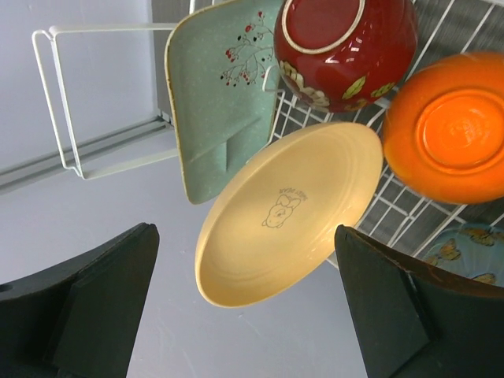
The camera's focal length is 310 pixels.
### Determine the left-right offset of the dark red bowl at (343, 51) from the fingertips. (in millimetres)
66 millimetres right

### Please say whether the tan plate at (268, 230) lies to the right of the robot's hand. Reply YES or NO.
YES

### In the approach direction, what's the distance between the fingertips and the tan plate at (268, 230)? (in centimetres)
7.4 centimetres

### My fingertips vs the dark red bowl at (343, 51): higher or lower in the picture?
lower

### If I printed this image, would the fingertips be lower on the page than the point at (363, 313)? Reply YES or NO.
NO

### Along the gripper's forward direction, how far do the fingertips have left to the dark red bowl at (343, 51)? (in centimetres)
12.4 centimetres

